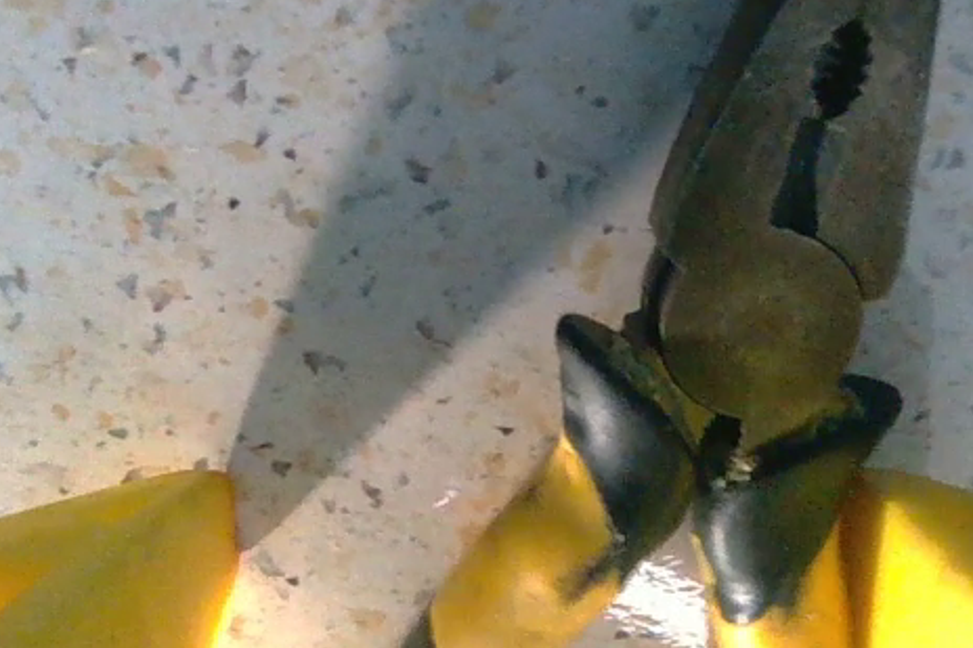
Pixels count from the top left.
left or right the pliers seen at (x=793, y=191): right
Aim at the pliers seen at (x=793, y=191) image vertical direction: up
